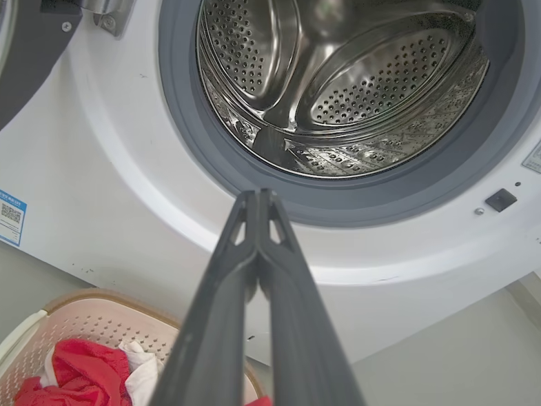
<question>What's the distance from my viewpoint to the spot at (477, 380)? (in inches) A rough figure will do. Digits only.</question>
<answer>37</answer>
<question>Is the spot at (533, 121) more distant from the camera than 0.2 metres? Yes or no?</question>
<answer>yes</answer>
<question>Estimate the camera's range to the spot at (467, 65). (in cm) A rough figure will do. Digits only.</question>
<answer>62</answer>
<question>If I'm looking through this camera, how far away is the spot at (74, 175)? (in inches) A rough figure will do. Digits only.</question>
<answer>15</answer>
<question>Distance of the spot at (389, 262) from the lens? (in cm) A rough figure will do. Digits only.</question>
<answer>43</answer>
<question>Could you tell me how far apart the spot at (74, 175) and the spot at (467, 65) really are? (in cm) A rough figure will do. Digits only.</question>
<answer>67</answer>
